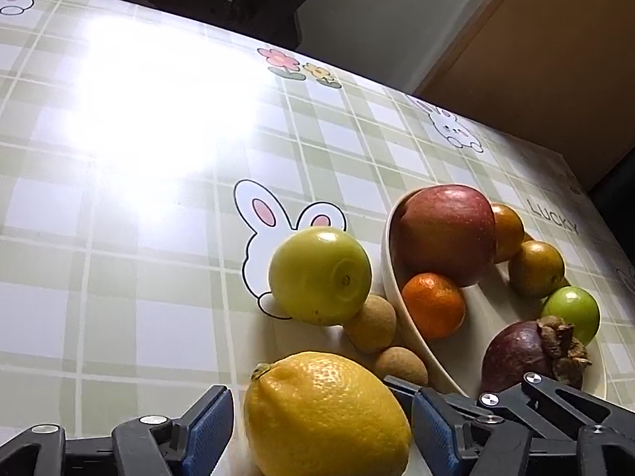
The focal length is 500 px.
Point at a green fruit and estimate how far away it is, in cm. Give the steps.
Pixel: (321, 271)
Edges: (268, 276), (371, 276)
Apparent size = 371 - 268 = 103 px
Actual size ≈ 4.7 cm
Distance = focal length × actual size / apparent size = 500 × 4.7 / 103 = 22.8 cm
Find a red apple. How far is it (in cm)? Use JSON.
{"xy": [446, 229], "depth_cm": 27.1}
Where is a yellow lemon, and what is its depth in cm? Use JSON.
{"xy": [324, 423], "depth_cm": 14.4}
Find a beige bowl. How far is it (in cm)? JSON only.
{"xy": [493, 307], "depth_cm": 32.8}
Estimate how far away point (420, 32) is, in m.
1.226
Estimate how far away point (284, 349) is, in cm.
22.9
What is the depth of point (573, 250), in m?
0.479
